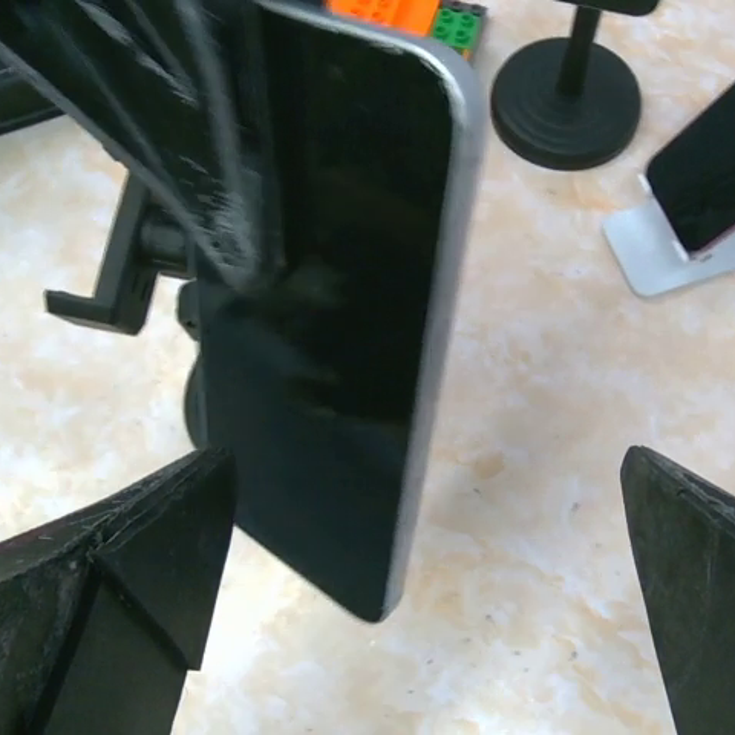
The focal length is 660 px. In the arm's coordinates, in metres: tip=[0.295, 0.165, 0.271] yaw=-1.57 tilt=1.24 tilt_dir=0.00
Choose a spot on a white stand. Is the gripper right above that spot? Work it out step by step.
White stand: at (656, 264)
Spot straight below the gripper: (425, 463)
Offset right in the picture: about 0.154 m
Offset up in the picture: about 0.197 m
Picture right, in the arm's axes = (cos(yaw), sin(yaw)) = (cos(-1.57), sin(-1.57)) = (0.001, -1.000)
Picture up, in the arm's axes = (-sin(yaw), cos(yaw)) = (1.000, 0.001)
Move = offset right * picture right + offset up * picture up = 0.154 * (0.001, -1.000) + 0.197 * (1.000, 0.001) = (0.197, -0.154) m
Target = tip + move = (0.295, 0.165) + (0.197, -0.154) = (0.492, 0.011) m
Distance to move = sqrt(0.197^2 + (-0.154)^2) = 0.250 m
Lined up (within 0.02 m)? 0.250 >= 0.02, so no
